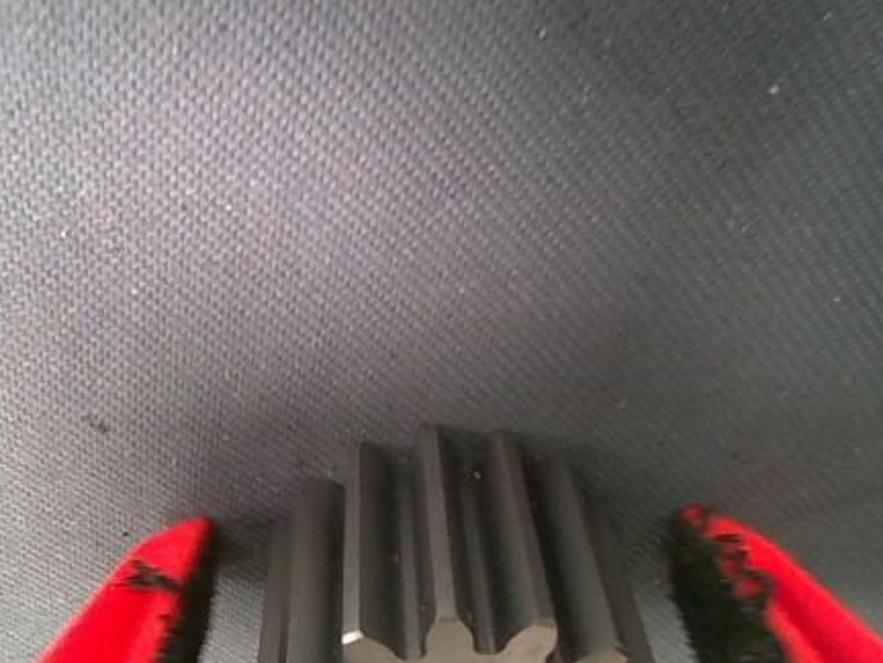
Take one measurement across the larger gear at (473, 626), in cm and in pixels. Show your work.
True span: about 3.8 cm
Endpoints: (262, 626), (640, 626)
Apparent span = 640 - 262 = 378 px
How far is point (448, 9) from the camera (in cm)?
6.4
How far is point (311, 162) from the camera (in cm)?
7.0
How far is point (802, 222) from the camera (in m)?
0.07
